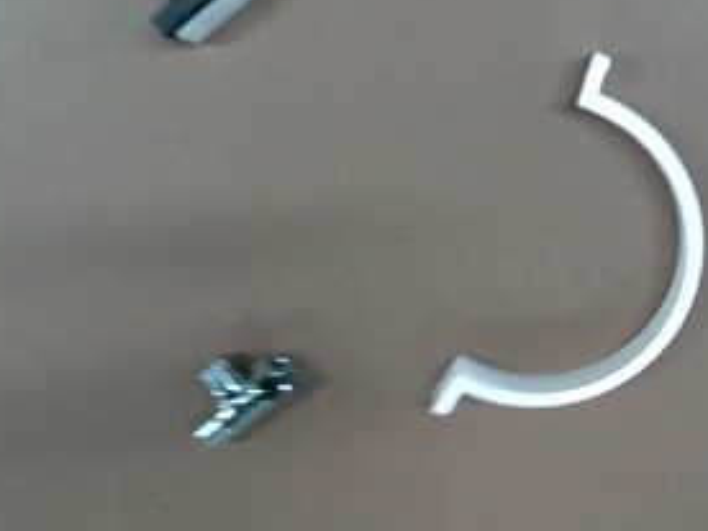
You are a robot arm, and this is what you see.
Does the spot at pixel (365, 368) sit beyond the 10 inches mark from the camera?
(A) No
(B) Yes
B
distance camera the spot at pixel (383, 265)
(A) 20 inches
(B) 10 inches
A
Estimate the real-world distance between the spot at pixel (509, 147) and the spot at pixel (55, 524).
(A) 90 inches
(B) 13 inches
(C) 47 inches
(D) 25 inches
B
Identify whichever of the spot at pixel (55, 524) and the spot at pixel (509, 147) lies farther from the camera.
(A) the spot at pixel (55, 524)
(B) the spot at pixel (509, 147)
A
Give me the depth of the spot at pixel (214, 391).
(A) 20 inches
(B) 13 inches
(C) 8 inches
A
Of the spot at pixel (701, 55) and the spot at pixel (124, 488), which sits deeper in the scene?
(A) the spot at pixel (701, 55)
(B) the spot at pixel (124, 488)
B
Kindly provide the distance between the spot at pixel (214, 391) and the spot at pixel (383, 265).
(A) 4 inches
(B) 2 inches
A
